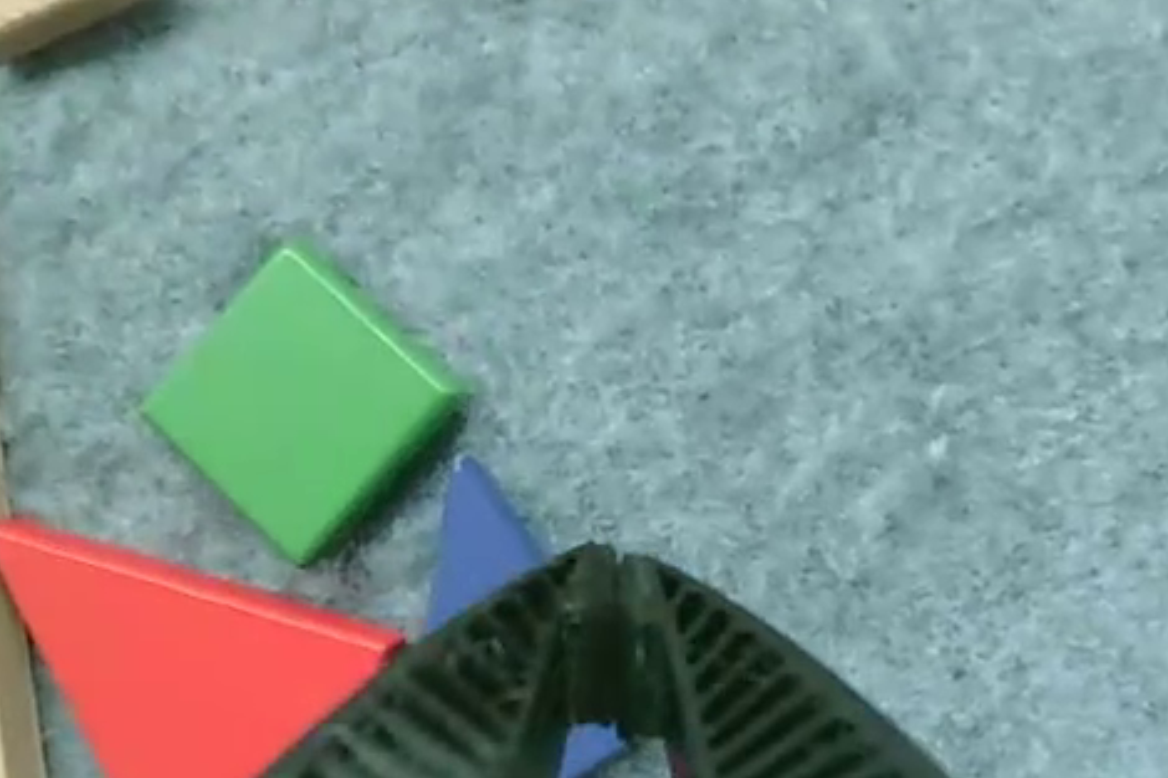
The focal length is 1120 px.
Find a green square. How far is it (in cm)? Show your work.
Location: (299, 398)
Endpoints: (226, 495), (387, 316)
Size in the image = √((387 − 226)² + (495 − 316)²) = 241 px
Real size ≈ 3.5 cm
Depth = focal length × real size / size in the image = 1120 × 3.5 / 241 = 16.3 cm
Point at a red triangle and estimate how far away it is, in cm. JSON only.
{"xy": [177, 667], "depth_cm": 16.5}
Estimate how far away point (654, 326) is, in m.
0.169
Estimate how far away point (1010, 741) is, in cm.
15.9
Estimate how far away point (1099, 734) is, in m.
0.157
